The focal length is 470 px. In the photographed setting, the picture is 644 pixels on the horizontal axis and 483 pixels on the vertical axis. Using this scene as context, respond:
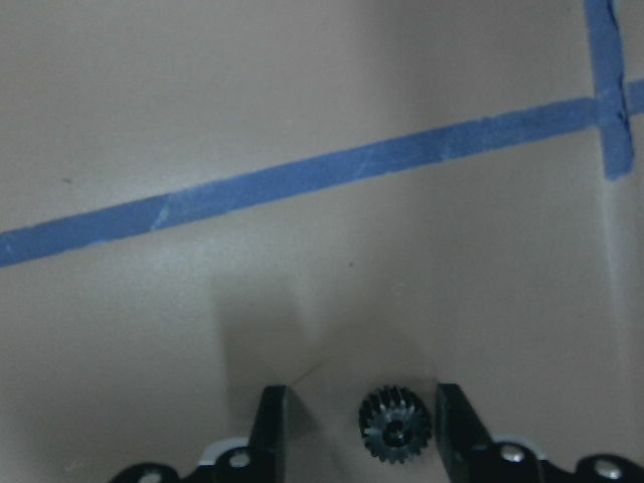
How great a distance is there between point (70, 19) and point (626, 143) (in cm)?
16.8

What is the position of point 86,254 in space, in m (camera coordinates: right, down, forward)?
(-0.073, 0.003, 0.143)

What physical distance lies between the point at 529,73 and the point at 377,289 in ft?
0.259

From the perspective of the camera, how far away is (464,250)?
147mm

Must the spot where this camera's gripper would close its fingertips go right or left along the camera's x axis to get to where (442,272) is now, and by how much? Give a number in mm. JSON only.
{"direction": "right", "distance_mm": 25}

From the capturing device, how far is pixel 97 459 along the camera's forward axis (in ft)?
0.507

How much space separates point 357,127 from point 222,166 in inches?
1.65

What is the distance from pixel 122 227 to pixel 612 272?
15.5cm

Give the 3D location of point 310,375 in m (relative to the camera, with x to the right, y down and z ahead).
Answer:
(-0.005, 0.043, 0.152)

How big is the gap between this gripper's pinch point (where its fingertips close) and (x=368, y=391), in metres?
0.011

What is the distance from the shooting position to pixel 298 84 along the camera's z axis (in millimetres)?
136

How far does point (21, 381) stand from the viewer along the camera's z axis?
0.149 metres

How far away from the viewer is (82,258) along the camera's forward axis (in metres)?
0.143

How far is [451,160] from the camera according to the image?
0.465ft

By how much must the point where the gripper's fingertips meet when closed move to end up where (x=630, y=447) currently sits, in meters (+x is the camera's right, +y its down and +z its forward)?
(0.094, 0.014, 0.002)

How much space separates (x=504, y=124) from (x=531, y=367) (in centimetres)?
8.0

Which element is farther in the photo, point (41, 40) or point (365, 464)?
point (365, 464)

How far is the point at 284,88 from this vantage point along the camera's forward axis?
0.136m

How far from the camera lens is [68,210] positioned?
140 mm

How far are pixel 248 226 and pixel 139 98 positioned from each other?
0.159ft

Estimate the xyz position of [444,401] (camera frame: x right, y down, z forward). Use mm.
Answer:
(36, 48, 141)

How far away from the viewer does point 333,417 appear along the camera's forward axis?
0.509ft

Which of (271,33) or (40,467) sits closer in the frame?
(271,33)
